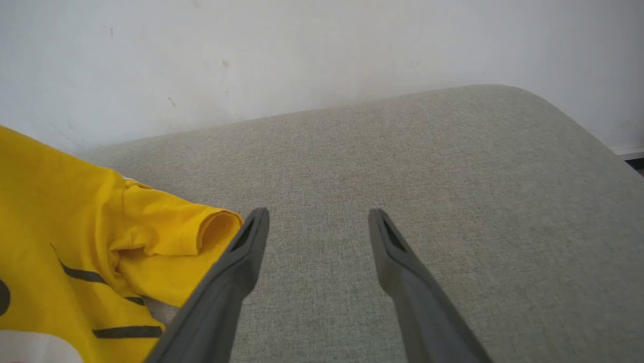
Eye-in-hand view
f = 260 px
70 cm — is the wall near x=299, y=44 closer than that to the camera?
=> Yes.
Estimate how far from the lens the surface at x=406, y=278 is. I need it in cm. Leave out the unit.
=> 8
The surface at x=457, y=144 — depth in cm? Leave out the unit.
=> 27
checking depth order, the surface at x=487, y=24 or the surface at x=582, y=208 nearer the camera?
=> surface at x=582, y=208
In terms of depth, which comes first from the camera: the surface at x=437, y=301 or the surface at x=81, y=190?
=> surface at x=437, y=301
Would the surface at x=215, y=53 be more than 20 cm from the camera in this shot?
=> Yes.
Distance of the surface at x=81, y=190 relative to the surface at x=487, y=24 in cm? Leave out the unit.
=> 54
